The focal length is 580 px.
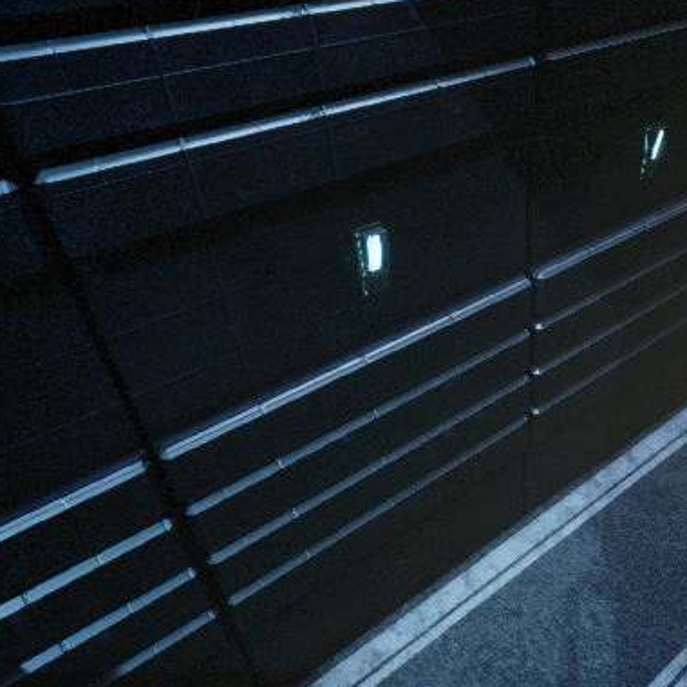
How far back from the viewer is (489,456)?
10107mm

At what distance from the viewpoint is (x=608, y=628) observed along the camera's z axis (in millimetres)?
9896

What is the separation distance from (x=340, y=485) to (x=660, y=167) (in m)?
7.73

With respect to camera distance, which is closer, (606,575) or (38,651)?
(38,651)

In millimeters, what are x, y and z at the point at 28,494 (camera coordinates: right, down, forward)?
(-3300, 1602, 6620)

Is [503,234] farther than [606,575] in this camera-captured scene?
No

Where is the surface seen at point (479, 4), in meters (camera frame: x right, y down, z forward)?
(1.57, -3.84, 6.36)

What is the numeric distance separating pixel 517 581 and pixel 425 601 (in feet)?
6.01

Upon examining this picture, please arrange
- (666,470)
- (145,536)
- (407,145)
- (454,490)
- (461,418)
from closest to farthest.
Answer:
(407,145) < (145,536) < (461,418) < (454,490) < (666,470)

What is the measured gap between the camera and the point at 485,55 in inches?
263

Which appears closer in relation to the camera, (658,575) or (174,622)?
(174,622)

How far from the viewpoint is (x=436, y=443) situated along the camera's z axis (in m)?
9.19

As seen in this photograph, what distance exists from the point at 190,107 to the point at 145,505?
4.34 m

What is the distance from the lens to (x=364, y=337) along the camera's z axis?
7.80 m

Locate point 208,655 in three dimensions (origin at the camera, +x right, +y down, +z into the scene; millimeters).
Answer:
(-1833, 4389, 8489)

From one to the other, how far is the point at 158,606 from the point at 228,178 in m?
5.39

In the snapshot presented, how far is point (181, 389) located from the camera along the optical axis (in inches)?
267

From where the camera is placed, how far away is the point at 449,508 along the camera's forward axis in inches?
414

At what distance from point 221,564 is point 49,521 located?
91.7 inches

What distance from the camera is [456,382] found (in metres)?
8.82

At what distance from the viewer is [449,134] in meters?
6.88

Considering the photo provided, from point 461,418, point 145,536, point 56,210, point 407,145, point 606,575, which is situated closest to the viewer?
point 56,210

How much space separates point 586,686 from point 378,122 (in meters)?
9.33
